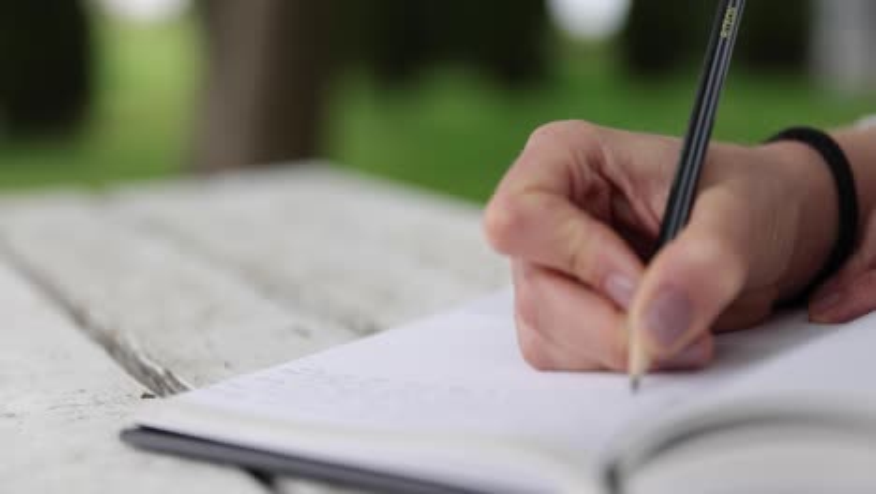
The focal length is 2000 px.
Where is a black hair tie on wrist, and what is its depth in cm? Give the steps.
Position in the image: (843, 203)
Endpoints: (826, 133), (832, 274)
Apparent size = √((832 - 826)² + (274 - 133)²) = 141 px
Real size ≈ 4.5 cm
Depth = focal length · real size / apparent size = 2000 · 4.5 / 141 = 63.8 cm
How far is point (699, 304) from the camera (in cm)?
52.9
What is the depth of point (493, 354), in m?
0.610
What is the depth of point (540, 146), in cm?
59.3
